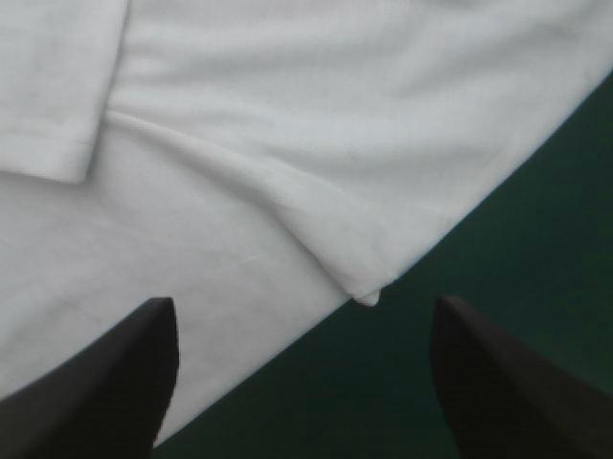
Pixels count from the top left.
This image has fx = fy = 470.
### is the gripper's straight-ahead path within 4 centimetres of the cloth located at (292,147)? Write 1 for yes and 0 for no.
1

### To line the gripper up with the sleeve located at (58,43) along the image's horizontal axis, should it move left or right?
left

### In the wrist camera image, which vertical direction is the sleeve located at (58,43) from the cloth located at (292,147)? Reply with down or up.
up

